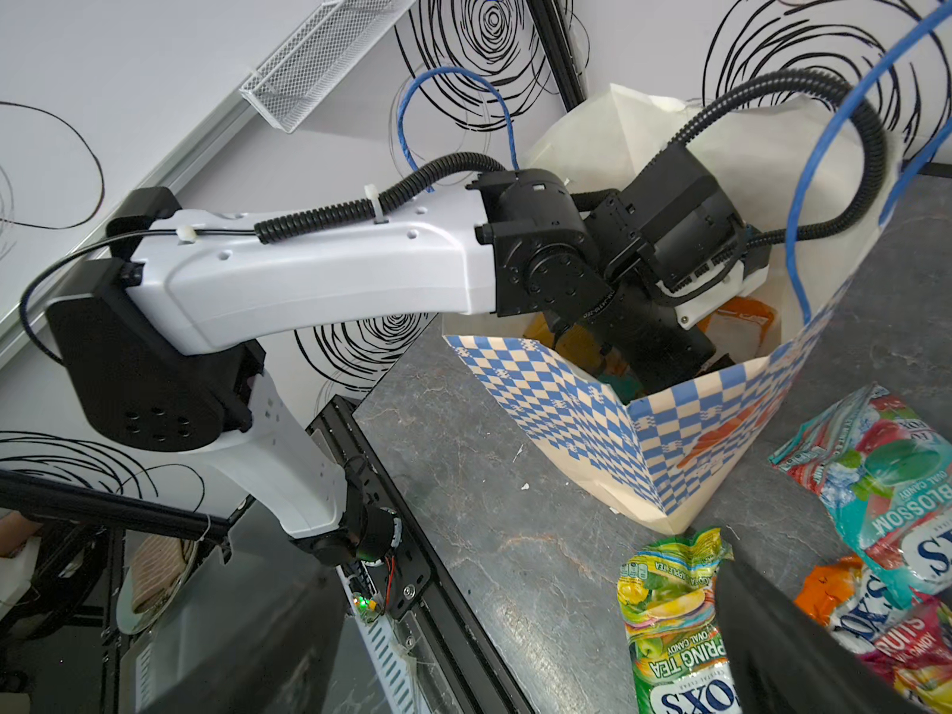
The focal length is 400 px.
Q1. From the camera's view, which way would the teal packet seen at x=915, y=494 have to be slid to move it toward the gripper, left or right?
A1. Left

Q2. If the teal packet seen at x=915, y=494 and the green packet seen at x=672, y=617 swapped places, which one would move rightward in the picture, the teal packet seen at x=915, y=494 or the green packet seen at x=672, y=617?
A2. The green packet

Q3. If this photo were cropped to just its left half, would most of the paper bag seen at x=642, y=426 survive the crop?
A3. No

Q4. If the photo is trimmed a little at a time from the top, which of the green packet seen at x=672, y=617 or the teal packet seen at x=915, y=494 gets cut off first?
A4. The teal packet

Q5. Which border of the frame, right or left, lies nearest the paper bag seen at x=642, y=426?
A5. Right

